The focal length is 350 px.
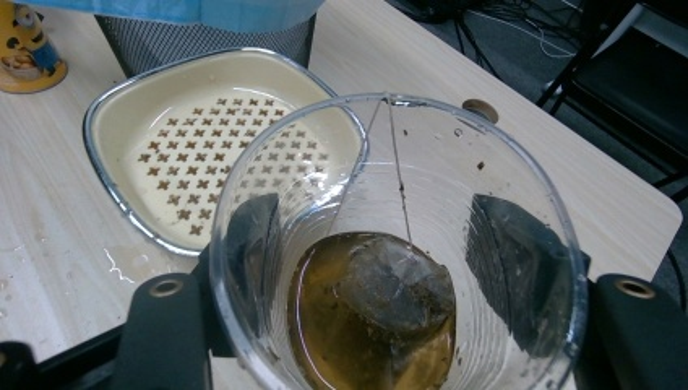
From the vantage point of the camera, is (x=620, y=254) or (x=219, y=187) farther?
(x=620, y=254)

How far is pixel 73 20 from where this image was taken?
43.9cm

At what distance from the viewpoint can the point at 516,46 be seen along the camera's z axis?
182.5 cm

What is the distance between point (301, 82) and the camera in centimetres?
25.1

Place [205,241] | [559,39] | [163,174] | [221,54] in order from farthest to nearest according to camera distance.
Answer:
1. [559,39]
2. [221,54]
3. [163,174]
4. [205,241]

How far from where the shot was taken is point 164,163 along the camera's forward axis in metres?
0.218

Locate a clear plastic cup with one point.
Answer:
(398, 186)

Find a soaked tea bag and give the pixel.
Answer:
[390, 299]

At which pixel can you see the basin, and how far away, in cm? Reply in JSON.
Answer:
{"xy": [219, 147], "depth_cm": 23.1}

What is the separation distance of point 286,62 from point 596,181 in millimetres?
390

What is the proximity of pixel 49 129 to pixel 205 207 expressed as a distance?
0.850ft

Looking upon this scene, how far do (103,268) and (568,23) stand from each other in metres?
2.462

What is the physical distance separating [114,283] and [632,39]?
1.479 m

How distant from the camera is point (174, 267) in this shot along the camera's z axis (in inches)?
11.19

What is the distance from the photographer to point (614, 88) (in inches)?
36.67

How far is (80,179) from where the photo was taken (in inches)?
12.52

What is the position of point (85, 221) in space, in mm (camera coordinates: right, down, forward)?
(-219, 23, 296)

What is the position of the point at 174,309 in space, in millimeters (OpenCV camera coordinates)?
(-30, 21, 63)

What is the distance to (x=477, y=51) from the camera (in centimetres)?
173.5

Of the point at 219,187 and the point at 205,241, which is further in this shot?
the point at 219,187
